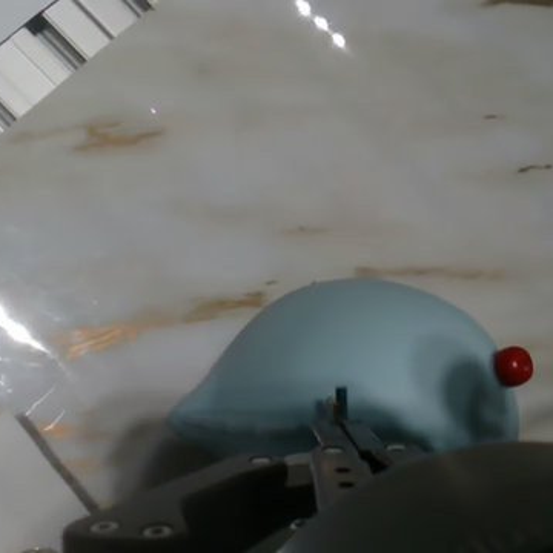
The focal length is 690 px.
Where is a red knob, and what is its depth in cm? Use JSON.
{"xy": [512, 360], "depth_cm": 23.9}
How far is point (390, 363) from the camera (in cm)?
23.8
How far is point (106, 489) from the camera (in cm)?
31.2
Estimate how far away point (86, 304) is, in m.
0.322
